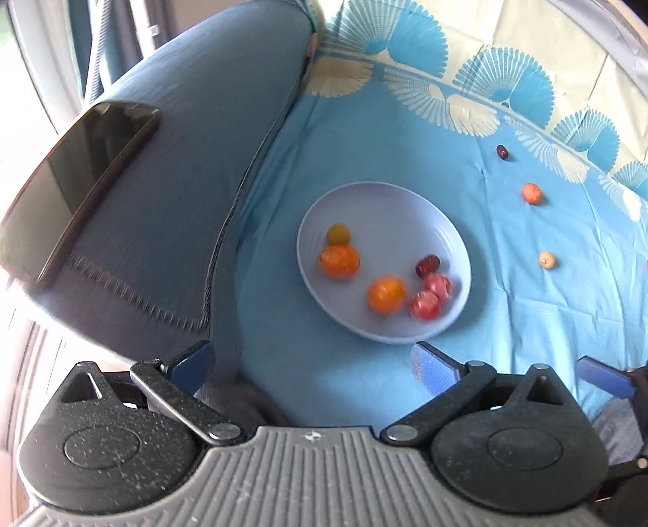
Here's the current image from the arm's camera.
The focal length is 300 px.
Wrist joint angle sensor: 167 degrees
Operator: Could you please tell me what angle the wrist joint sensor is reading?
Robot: 167 degrees
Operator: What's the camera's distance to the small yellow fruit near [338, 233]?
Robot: 32.2 cm
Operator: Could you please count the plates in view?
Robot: One plate
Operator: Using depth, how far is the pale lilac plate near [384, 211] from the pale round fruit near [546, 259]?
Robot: 26.0 cm
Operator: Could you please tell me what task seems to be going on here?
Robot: Gathering small fruits onto a plate
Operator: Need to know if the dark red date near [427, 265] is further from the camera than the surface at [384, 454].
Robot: yes
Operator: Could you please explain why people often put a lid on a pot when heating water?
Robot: A lid keeps heat in, so the water boils sooner.
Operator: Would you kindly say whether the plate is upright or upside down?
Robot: The plate is upright.
